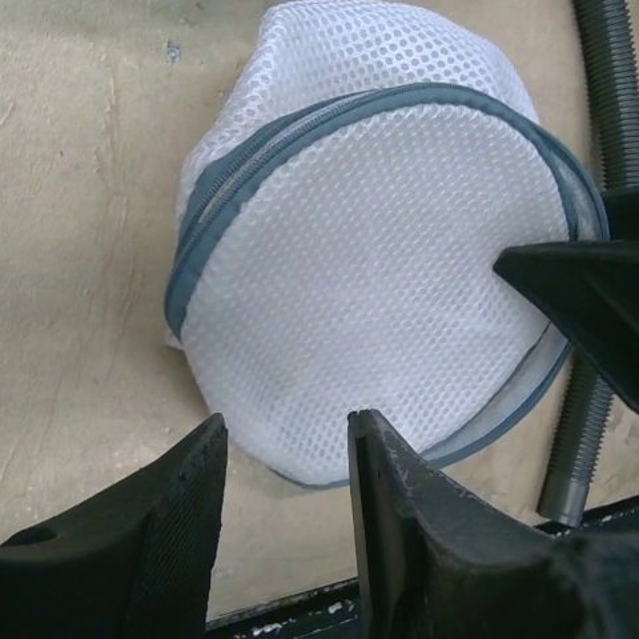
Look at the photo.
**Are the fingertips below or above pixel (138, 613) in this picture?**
The fingertips appear above pixel (138, 613) in the picture.

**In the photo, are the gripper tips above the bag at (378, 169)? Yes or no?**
No.

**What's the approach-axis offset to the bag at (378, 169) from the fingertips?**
Close to 77 millimetres.

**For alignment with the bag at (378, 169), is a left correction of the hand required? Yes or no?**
no

